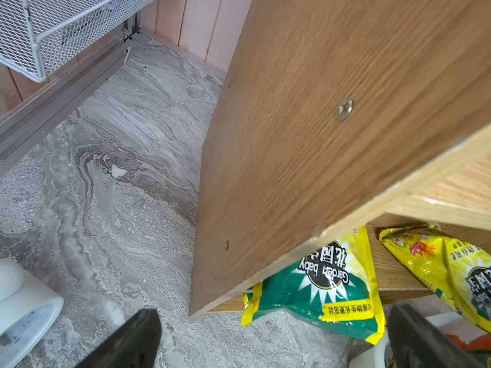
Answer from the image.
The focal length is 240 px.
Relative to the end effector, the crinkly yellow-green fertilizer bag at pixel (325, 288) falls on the right.
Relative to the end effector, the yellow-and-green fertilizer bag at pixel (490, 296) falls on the right.
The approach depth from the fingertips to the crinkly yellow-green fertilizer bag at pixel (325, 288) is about 6.8 centimetres.
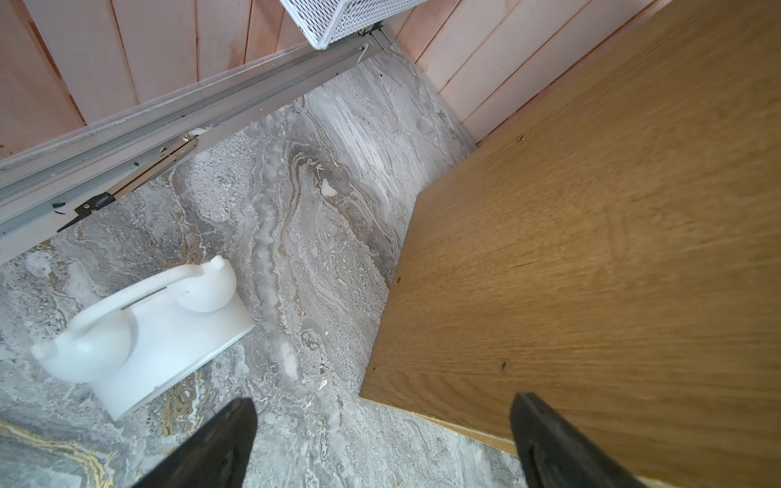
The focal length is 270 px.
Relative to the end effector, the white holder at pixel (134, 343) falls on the left.
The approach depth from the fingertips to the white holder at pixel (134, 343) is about 4.1 centimetres.
